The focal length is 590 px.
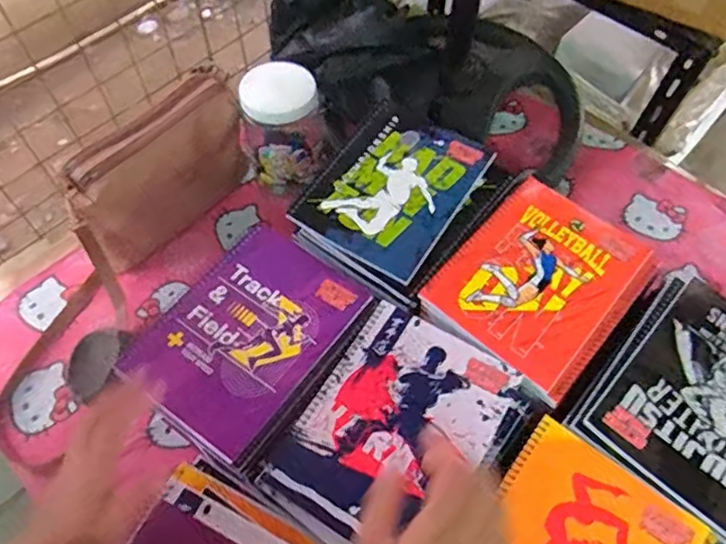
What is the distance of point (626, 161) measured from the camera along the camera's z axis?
860 millimetres

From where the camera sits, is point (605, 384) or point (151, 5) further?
point (151, 5)

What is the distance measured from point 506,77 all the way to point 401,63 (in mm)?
157

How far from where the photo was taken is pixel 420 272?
58.3 centimetres

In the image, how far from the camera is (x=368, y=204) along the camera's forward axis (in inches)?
24.41

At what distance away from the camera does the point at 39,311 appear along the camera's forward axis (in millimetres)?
742

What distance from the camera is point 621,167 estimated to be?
2.806ft

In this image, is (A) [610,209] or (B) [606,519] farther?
(A) [610,209]

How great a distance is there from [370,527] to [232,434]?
18.4cm

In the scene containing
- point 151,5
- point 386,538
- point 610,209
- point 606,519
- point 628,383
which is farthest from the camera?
point 610,209

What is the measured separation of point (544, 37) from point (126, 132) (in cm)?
75.8

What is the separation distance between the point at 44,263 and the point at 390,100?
507 mm

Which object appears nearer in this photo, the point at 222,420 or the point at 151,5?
the point at 222,420

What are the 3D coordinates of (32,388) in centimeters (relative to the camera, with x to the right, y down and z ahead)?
(-39.0, 13.8, 69.1)

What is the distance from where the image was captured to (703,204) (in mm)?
814

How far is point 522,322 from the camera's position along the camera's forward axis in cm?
55.1

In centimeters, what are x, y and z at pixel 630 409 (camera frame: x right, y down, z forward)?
(23.1, 11.9, 50.5)

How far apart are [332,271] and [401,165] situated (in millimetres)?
148

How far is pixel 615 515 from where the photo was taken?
46.7 cm

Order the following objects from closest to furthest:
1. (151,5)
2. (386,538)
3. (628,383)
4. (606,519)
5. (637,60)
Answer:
(386,538), (606,519), (628,383), (151,5), (637,60)

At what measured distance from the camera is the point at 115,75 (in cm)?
75.2

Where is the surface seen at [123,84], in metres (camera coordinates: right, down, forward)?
(-0.313, -0.246, 0.766)

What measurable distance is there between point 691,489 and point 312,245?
15.73 inches
